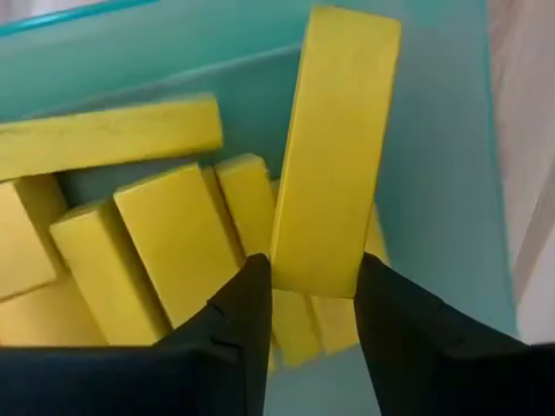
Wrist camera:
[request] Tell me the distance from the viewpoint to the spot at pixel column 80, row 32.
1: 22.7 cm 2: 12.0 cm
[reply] 2: 12.0 cm
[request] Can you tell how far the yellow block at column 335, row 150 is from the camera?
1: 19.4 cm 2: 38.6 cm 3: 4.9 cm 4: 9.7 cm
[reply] 4: 9.7 cm
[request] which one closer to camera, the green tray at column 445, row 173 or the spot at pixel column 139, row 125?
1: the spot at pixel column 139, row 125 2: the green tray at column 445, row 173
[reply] 1: the spot at pixel column 139, row 125
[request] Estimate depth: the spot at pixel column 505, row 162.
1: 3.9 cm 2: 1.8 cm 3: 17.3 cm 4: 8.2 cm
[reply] 3: 17.3 cm
